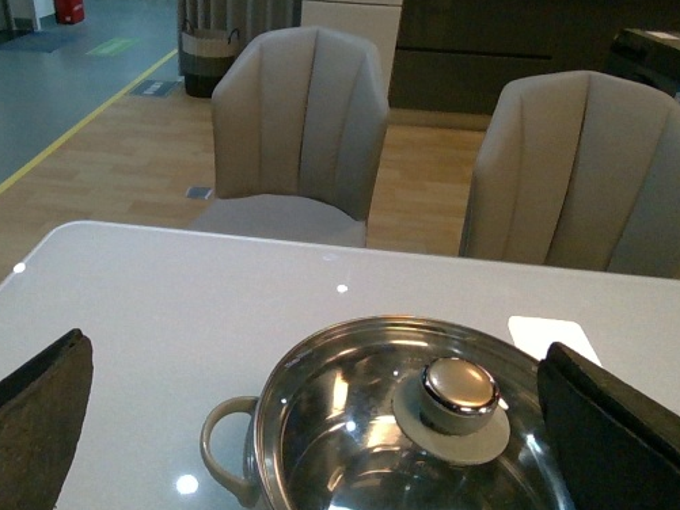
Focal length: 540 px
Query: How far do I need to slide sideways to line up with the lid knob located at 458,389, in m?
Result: Maybe 0.103 metres right.
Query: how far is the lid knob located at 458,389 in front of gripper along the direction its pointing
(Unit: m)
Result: 0.149 metres along the approach axis.
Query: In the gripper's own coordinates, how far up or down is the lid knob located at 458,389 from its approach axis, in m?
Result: Nudge it 0.160 metres down.
